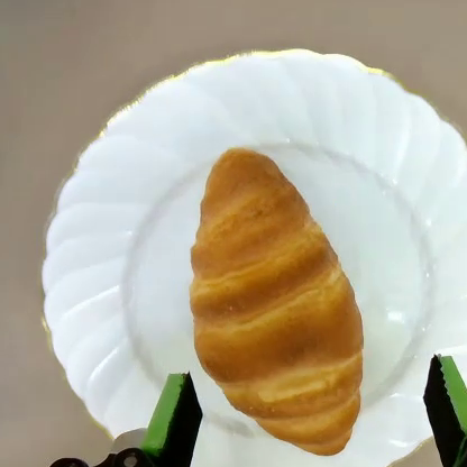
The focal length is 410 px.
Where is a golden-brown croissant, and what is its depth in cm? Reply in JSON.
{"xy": [273, 316], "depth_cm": 14.5}
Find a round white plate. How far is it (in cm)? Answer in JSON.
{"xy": [446, 213], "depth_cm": 17.5}
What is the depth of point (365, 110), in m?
0.16
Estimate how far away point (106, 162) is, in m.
0.15
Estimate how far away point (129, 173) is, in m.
0.16
